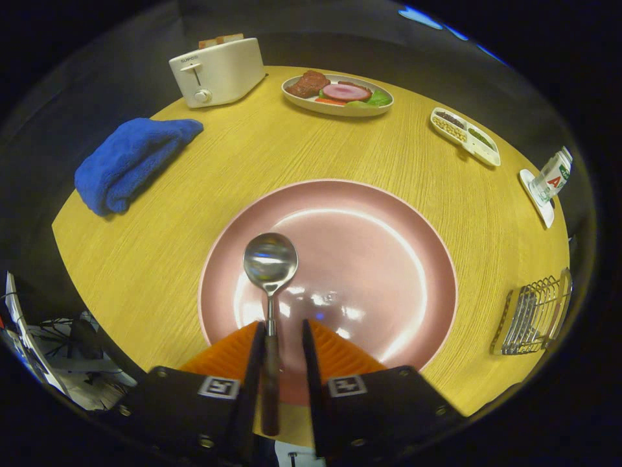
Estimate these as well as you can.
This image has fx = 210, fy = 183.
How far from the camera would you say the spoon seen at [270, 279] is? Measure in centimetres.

14.4

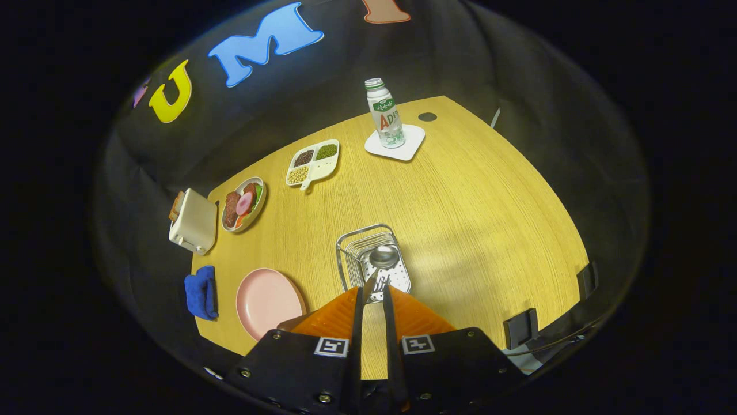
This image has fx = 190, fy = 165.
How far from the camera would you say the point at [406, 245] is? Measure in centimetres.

29.8

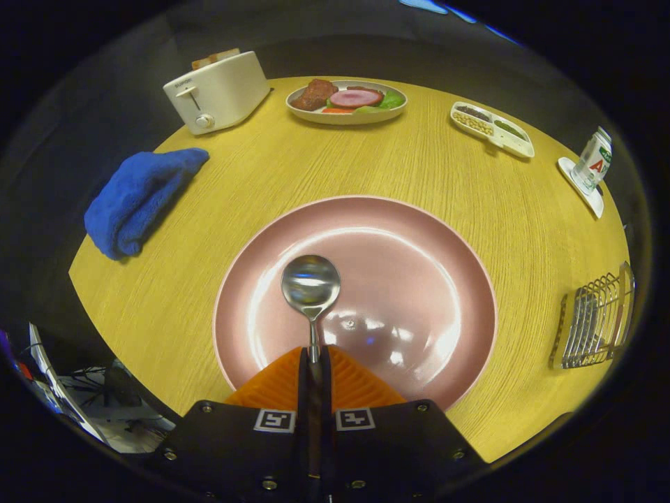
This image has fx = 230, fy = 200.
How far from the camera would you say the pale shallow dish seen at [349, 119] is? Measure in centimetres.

24.8

